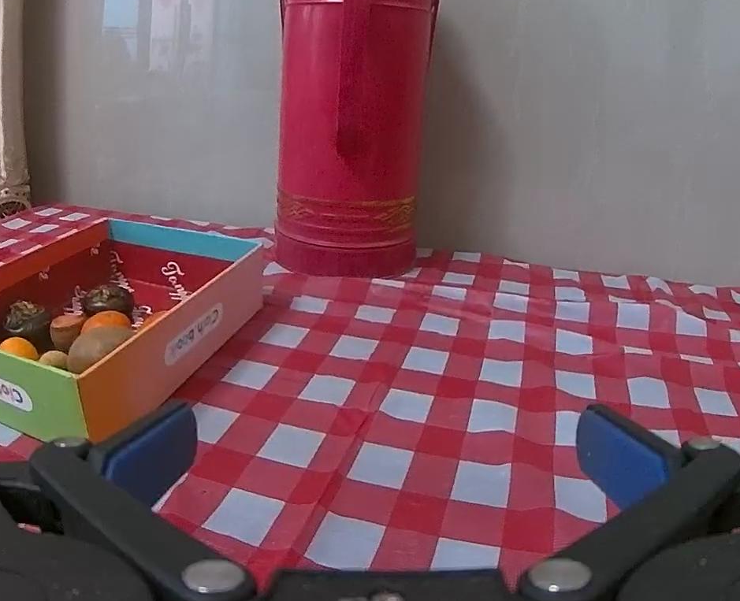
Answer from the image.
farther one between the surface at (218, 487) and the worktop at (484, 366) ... The worktop at (484, 366).
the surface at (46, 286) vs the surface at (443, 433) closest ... The surface at (443, 433).
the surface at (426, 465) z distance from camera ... 33 cm.
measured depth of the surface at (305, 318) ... 50 cm.
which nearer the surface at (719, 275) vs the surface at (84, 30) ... The surface at (719, 275).
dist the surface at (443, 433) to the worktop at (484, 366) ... 9 cm.
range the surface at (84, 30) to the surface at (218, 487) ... 74 cm.
